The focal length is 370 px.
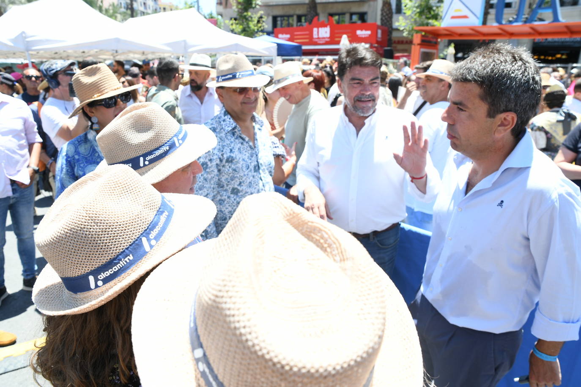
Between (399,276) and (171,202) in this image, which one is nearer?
(171,202)

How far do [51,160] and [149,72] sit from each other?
18.7 ft

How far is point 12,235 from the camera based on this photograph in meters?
5.55

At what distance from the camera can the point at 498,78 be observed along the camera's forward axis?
1.72m

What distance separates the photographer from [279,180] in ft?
11.8

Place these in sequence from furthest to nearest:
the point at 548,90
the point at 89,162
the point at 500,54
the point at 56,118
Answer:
the point at 548,90
the point at 56,118
the point at 89,162
the point at 500,54

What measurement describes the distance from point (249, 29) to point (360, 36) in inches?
397

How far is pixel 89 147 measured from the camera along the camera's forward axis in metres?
2.74

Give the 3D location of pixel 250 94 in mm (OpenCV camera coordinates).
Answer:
(-317, -792, 2975)

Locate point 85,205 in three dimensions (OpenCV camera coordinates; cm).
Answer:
(-61, 4, 111)

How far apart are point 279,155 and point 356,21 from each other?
3739cm

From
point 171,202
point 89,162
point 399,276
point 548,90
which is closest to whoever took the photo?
point 171,202

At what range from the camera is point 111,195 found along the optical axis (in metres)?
1.18

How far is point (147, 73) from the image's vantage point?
10133 millimetres

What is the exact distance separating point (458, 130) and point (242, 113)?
1658 millimetres

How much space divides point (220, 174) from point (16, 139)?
248 centimetres

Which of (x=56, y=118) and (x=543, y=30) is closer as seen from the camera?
(x=56, y=118)

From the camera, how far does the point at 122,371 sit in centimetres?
115

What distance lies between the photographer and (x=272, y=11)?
3891 centimetres

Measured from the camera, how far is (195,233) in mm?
1323

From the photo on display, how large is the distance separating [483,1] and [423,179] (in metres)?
14.6

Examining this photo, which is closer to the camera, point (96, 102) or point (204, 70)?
point (96, 102)

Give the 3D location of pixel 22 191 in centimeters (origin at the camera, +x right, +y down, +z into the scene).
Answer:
(-281, -2, 389)
